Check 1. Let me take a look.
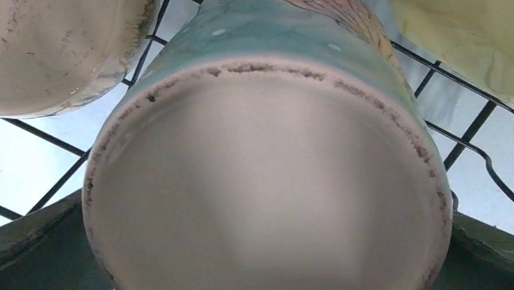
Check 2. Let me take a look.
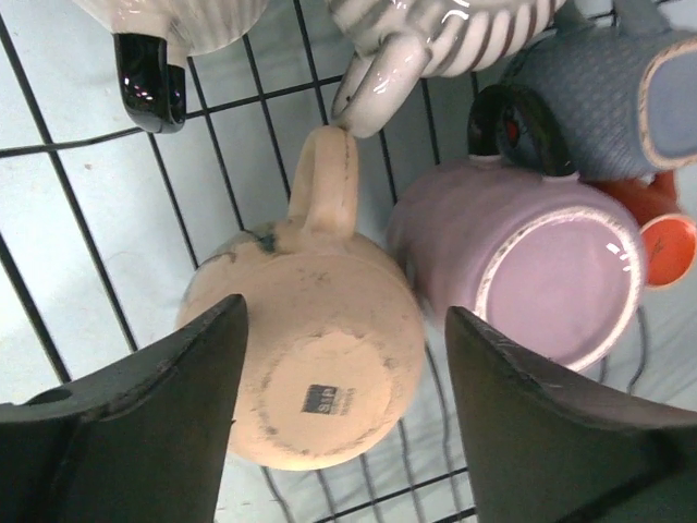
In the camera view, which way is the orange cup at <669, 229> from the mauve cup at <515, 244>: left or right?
right
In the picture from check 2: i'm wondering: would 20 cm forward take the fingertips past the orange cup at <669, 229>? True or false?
true
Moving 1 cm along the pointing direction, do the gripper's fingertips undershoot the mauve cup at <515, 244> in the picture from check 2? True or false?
true
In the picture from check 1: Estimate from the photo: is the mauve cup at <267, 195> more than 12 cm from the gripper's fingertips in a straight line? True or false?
false
